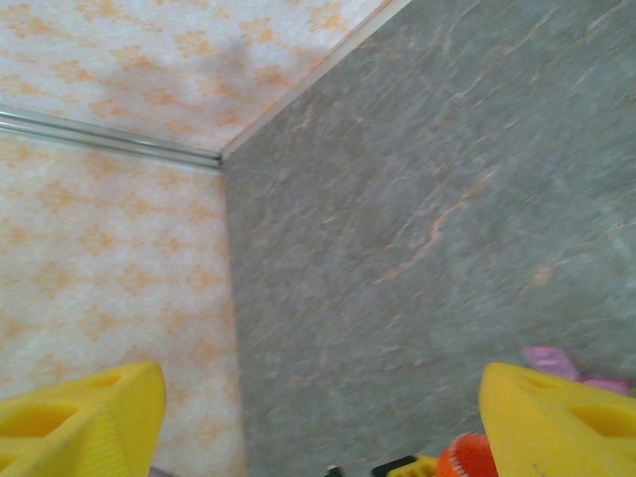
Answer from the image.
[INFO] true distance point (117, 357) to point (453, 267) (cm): 57
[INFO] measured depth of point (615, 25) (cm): 30
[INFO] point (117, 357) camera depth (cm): 65
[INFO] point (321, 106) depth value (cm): 57
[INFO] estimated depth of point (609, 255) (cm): 30
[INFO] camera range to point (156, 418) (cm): 9
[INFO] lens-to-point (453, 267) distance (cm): 40
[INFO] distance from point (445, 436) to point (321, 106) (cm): 45
